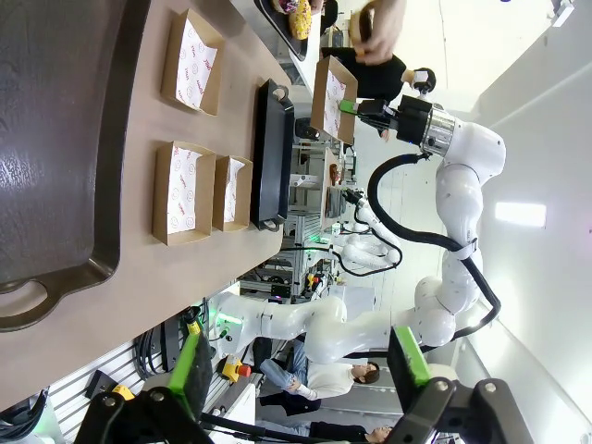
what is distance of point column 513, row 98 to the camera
121.6 in.
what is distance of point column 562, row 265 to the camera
82.5 in.
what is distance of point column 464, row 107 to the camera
172.6 in.
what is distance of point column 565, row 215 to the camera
83.6 in.
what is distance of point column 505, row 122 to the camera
130.5 in.
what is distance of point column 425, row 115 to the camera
22.9 in.
